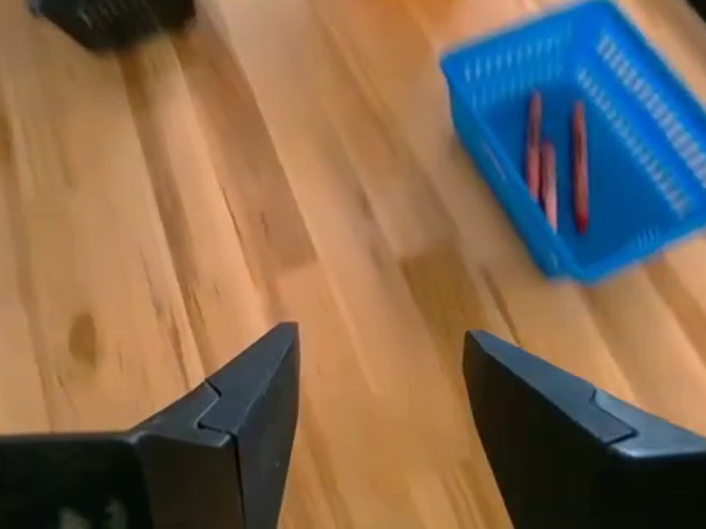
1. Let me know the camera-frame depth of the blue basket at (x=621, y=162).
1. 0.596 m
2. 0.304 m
2
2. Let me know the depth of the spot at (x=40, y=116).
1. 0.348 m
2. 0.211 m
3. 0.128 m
1
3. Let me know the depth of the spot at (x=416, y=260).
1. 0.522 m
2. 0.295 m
2
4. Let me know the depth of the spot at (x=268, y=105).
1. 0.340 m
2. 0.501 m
1
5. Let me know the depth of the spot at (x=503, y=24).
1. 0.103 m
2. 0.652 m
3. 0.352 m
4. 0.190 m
3
